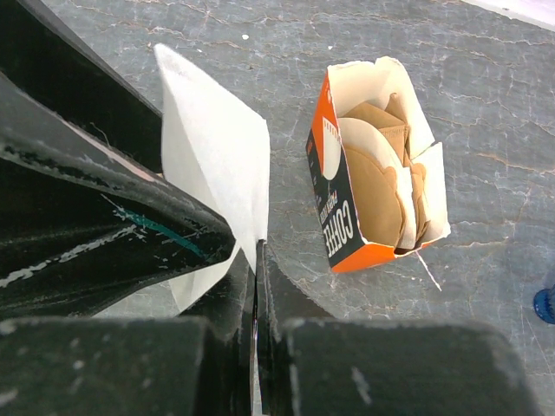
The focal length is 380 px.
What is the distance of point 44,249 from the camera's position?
7.8 cm

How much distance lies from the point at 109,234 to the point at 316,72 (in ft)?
1.240

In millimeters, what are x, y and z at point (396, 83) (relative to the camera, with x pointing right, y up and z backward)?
(89, 93, -284)

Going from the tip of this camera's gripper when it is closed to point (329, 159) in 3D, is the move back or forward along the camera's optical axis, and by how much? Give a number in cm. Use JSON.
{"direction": "forward", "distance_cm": 15.8}

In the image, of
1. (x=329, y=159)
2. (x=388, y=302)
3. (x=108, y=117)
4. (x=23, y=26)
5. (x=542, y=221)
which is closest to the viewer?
(x=23, y=26)

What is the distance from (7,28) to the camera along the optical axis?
87 mm

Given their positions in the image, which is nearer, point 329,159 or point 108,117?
point 108,117

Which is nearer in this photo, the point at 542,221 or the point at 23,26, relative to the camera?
the point at 23,26

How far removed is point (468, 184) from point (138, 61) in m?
0.382

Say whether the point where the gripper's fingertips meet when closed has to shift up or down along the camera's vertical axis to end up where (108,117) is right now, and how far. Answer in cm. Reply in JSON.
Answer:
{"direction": "up", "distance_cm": 4.6}

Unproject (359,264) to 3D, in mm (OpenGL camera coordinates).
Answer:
(64, -44, -296)

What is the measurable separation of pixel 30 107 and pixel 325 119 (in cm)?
25.9

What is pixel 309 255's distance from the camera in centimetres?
36.6

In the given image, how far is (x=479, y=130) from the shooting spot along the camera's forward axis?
40.5 cm

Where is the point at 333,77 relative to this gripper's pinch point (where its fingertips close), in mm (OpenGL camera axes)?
(50, 114, -132)

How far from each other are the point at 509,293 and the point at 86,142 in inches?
15.71

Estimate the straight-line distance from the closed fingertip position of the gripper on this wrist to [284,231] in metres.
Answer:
0.223

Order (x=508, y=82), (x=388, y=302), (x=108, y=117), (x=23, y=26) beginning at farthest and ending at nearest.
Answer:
(x=508, y=82)
(x=388, y=302)
(x=108, y=117)
(x=23, y=26)

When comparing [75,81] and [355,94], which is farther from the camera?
[355,94]

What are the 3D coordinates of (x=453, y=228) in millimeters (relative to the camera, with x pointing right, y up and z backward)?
(174, -20, -376)

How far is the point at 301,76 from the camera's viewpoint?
41.8 centimetres

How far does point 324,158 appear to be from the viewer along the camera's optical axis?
0.324m

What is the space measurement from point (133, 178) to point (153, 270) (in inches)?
1.39

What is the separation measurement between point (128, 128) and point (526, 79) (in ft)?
1.500

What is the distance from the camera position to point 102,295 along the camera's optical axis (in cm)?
9.5

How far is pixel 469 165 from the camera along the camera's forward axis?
39.4 centimetres

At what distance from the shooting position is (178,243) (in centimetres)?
9.9
